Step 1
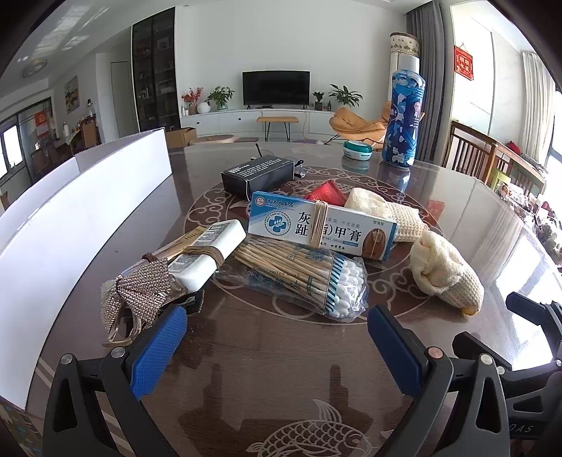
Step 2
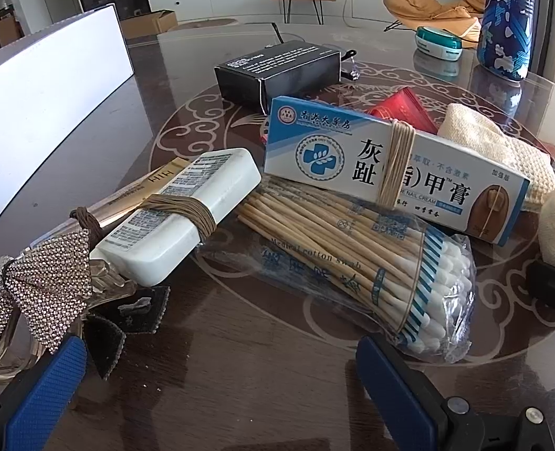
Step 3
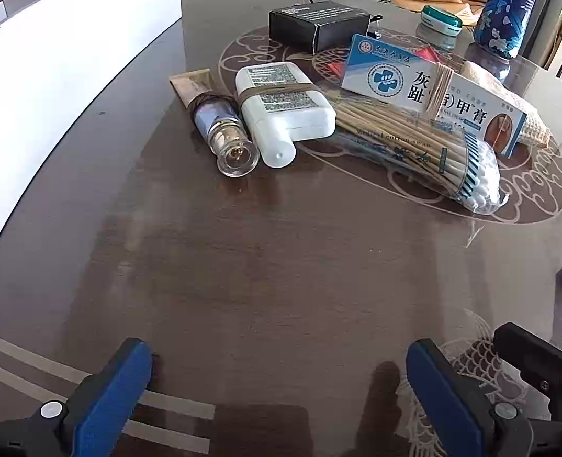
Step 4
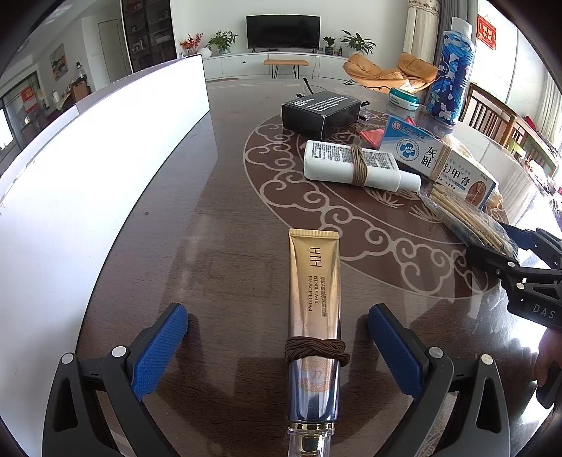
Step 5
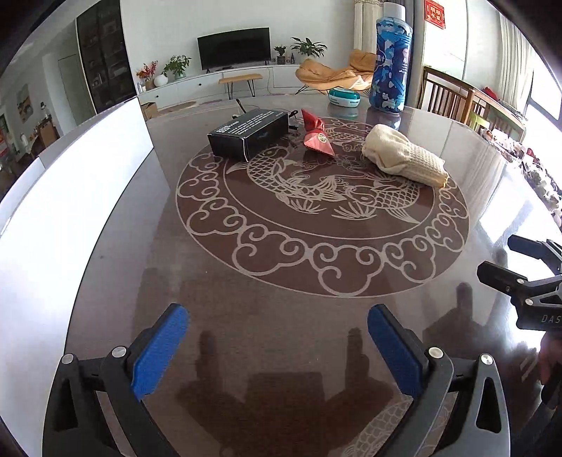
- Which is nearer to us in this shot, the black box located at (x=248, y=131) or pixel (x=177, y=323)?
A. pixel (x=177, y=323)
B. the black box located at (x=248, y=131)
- A. pixel (x=177, y=323)
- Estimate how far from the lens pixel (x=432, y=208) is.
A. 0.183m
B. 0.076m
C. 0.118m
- A. 0.183m
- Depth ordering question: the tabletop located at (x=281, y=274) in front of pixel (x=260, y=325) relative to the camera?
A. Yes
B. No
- B. No
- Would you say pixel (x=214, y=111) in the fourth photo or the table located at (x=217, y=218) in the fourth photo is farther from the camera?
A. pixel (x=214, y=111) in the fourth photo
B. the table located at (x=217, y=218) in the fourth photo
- A. pixel (x=214, y=111) in the fourth photo
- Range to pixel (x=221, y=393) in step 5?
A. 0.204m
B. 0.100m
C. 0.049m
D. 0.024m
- B. 0.100m
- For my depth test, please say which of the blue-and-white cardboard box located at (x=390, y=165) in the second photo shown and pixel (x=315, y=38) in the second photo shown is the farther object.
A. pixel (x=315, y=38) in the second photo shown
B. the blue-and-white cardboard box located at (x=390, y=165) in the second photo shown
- A. pixel (x=315, y=38) in the second photo shown
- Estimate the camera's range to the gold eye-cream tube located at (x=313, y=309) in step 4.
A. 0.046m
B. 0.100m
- B. 0.100m
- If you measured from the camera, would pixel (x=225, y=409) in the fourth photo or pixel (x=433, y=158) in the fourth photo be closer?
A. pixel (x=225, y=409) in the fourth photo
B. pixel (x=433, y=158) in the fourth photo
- A. pixel (x=225, y=409) in the fourth photo
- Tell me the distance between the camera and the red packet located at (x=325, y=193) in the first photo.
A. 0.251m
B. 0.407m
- A. 0.251m
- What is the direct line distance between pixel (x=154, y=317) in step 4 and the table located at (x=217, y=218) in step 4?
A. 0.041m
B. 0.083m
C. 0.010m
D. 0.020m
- B. 0.083m
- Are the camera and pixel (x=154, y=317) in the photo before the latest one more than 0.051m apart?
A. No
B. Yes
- B. Yes
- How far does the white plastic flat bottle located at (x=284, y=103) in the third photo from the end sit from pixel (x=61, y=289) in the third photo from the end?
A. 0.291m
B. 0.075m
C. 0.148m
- C. 0.148m
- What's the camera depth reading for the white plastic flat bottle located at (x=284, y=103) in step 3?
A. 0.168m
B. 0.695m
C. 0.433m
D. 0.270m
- A. 0.168m
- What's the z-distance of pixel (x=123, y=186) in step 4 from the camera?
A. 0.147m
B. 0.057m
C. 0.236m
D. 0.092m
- A. 0.147m
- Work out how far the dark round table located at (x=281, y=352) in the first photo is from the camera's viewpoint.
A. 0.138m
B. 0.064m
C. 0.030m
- A. 0.138m
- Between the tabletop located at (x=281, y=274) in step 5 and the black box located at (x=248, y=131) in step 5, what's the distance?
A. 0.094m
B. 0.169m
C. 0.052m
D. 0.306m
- B. 0.169m
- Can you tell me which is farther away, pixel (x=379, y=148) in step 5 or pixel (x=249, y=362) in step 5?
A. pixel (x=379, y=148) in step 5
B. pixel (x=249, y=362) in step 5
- A. pixel (x=379, y=148) in step 5
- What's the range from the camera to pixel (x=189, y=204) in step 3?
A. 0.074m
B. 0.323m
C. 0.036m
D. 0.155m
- D. 0.155m
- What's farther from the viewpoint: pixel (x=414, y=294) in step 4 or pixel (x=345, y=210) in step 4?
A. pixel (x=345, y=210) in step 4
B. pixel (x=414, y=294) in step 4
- A. pixel (x=345, y=210) in step 4
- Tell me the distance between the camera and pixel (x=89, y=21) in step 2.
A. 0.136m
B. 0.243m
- B. 0.243m
